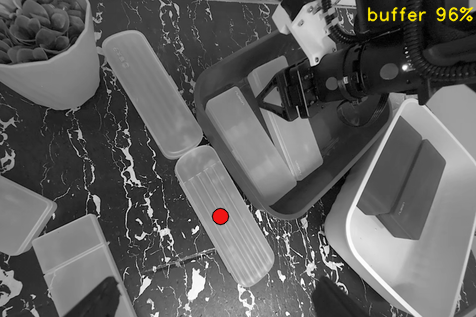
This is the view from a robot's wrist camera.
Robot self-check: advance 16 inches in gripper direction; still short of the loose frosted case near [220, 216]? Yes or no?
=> No.
